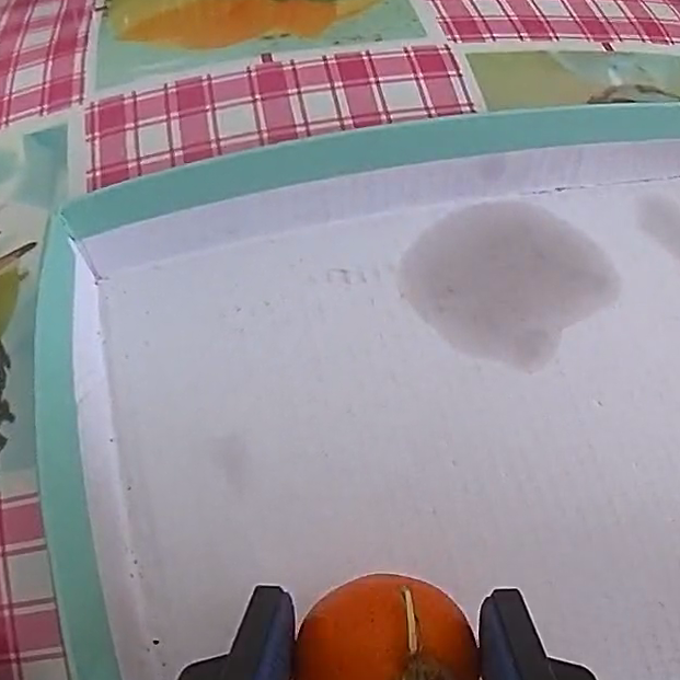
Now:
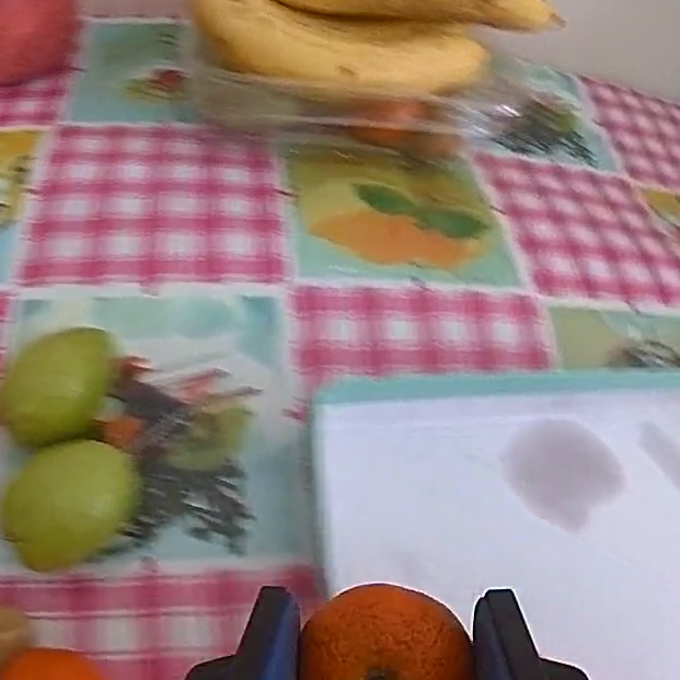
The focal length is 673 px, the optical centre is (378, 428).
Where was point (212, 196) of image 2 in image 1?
[12, 38]
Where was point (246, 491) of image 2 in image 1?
[8, 382]
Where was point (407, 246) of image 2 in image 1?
[257, 22]
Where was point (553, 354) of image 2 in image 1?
[483, 115]
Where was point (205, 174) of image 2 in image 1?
[10, 20]
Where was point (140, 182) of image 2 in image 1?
out of view
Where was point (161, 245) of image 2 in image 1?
out of view
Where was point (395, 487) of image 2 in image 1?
[216, 339]
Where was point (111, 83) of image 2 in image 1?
out of view
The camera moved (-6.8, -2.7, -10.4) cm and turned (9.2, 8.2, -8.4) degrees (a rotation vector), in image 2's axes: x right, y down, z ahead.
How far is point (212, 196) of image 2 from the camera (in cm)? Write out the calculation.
Same point in image 1: (12, 38)
Lens distortion: too large to triangulate
Depth by eye ≈ 30.6 cm
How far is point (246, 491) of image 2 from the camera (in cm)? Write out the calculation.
Same point in image 1: (8, 382)
Lens distortion: too large to triangulate
Depth by eye ≈ 24.8 cm
